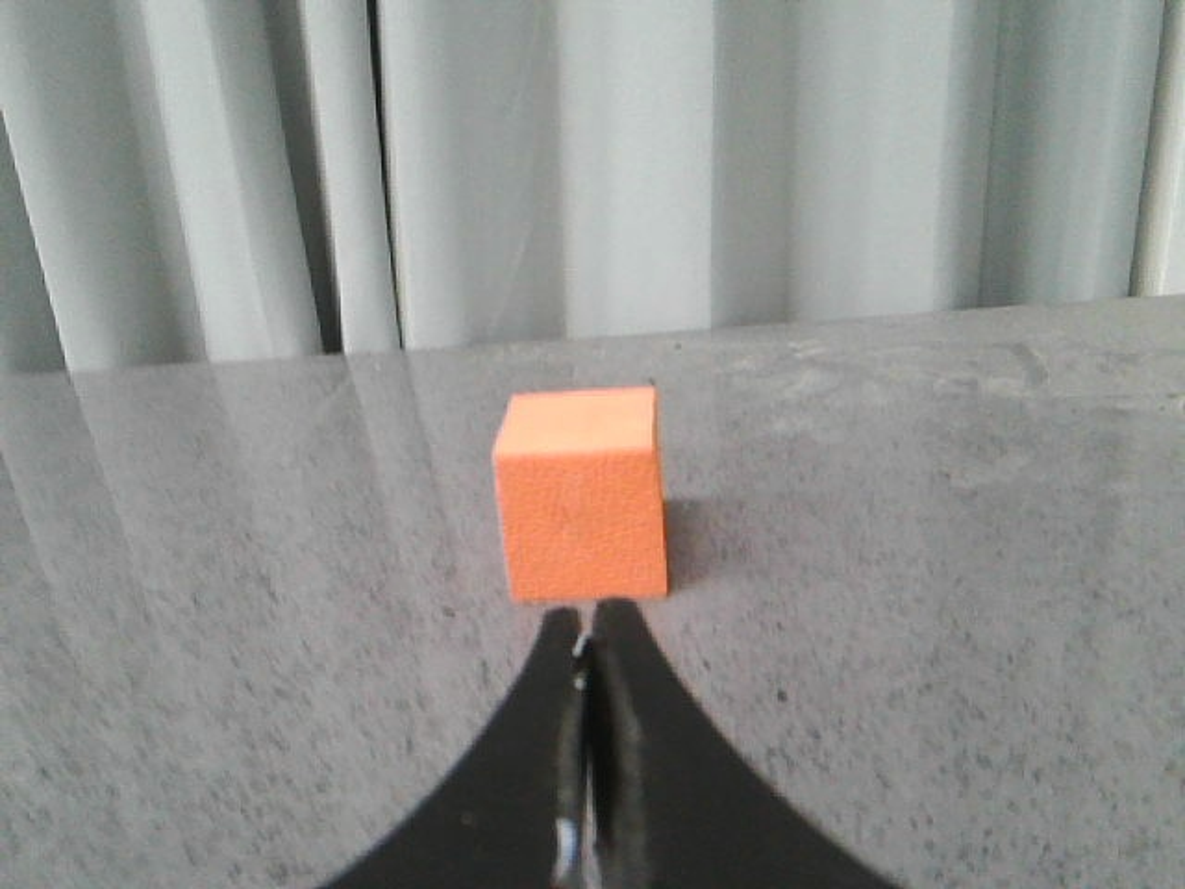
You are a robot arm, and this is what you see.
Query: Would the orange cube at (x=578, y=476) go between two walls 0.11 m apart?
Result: Yes
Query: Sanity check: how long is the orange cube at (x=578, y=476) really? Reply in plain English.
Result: Lengthwise, the orange cube at (x=578, y=476) comes in at around 0.082 m.
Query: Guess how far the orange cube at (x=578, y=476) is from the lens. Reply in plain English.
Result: From the viewpoint of this photo, the orange cube at (x=578, y=476) is 0.320 m away.
